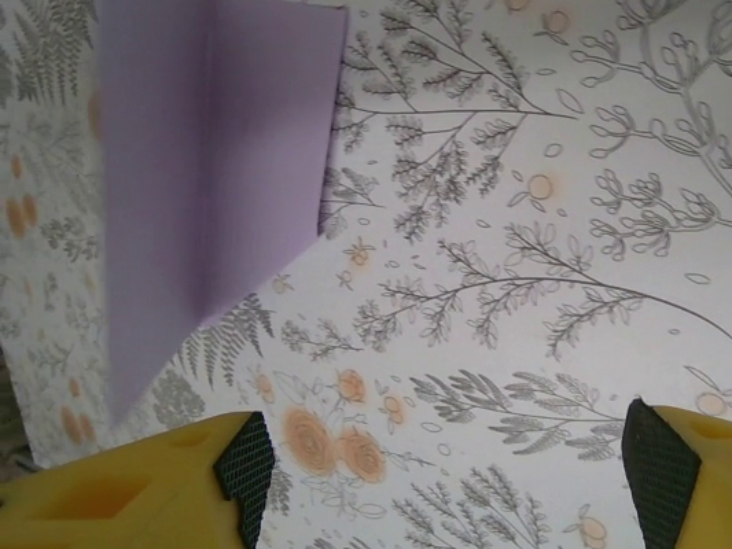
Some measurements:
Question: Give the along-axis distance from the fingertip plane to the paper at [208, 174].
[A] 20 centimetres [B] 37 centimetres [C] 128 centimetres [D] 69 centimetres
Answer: A

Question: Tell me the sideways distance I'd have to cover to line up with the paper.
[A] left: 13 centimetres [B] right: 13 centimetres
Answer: A

